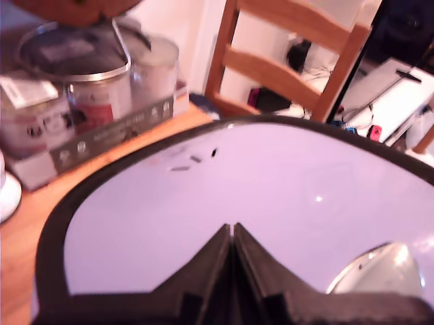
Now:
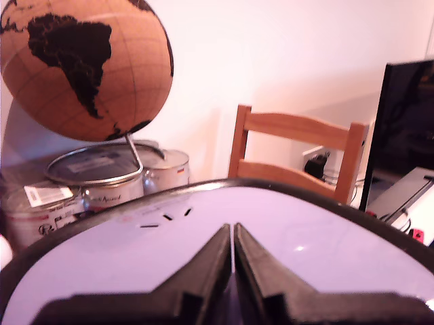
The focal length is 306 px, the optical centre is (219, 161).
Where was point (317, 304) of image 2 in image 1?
on the gripper
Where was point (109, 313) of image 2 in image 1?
on the gripper
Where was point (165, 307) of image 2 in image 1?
on the gripper
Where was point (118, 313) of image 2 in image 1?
on the gripper
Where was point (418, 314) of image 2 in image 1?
on the gripper
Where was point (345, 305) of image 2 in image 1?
on the gripper
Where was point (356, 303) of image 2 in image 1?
on the gripper
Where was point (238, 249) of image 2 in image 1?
on the gripper
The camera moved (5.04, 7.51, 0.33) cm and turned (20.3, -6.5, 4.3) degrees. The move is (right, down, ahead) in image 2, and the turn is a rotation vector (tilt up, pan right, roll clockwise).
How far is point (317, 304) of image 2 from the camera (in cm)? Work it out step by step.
In image 1: it moves with the camera, so can't triangulate
Estimated depth ≈ 5.4 cm
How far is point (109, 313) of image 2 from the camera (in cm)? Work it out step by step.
In image 1: it moves with the camera, so can't triangulate
Estimated depth ≈ 5.4 cm
